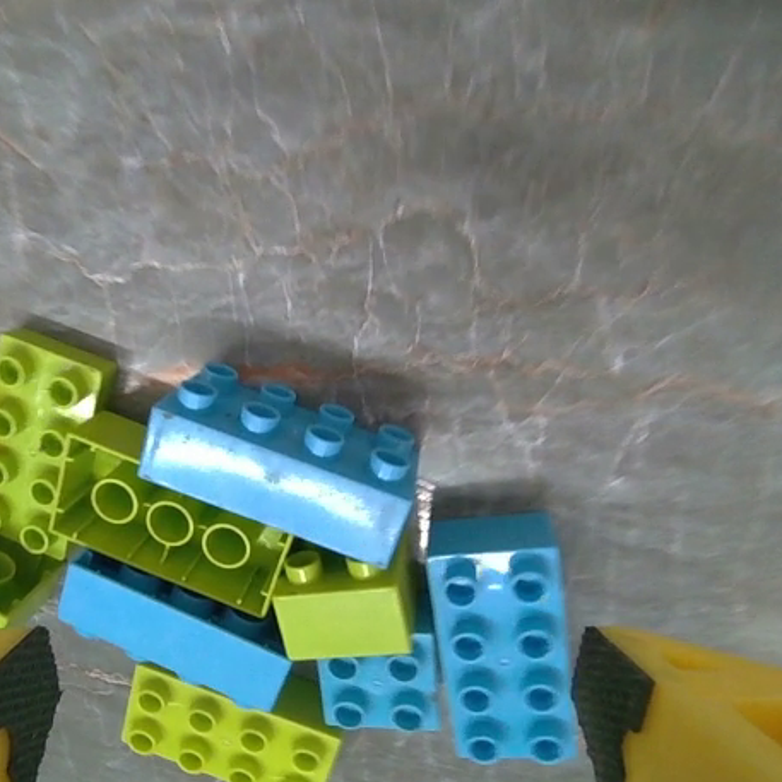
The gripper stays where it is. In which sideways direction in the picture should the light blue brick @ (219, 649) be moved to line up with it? right
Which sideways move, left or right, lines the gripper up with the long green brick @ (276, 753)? left
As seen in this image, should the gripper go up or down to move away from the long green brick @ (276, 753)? up
